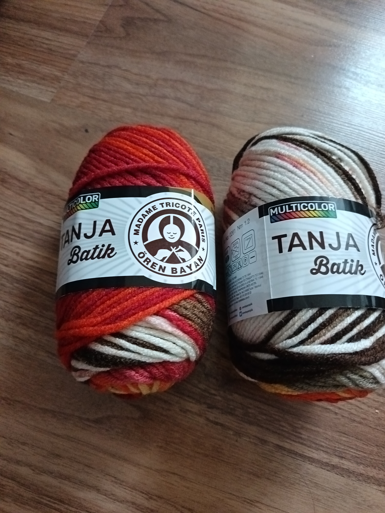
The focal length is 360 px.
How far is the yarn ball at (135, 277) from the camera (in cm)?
21.3
